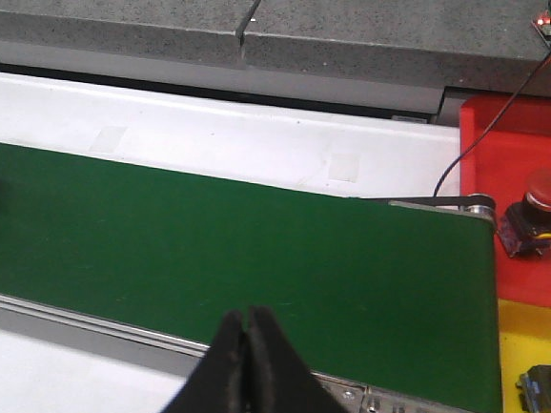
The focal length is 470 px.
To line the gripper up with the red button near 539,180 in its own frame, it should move 225 millimeters right and 31 millimeters down.
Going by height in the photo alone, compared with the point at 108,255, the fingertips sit lower.
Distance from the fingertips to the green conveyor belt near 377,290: 227 millimeters.
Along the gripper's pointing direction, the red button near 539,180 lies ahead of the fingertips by 258 millimeters.
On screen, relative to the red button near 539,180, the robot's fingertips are lower.
